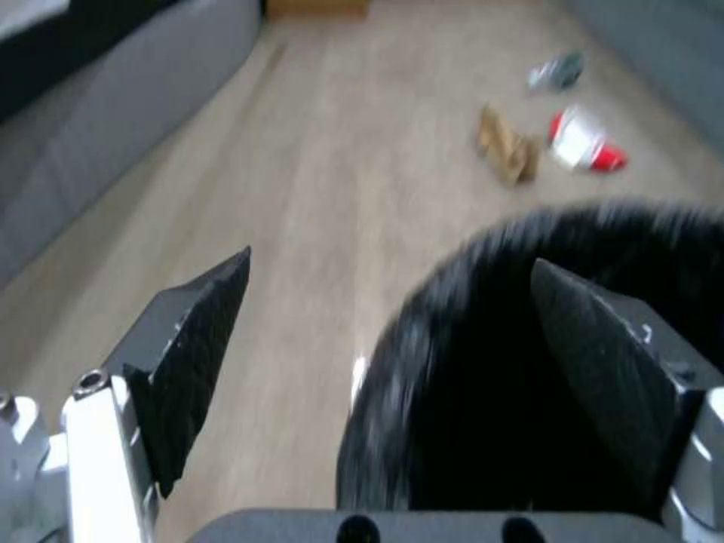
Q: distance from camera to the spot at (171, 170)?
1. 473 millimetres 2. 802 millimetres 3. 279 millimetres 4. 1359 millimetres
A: 2. 802 millimetres
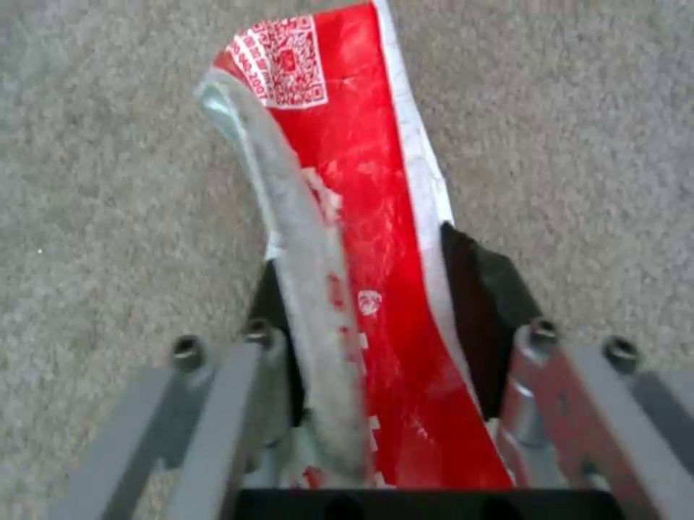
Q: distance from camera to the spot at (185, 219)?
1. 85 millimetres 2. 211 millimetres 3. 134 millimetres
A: 3. 134 millimetres
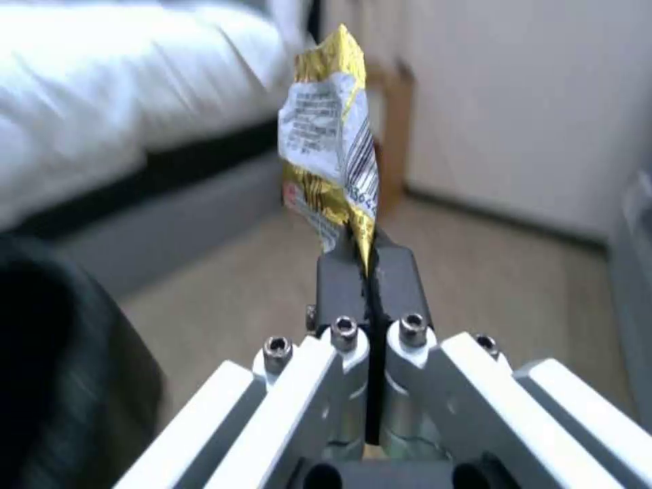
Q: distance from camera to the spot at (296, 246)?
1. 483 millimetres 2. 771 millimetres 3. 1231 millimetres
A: 3. 1231 millimetres
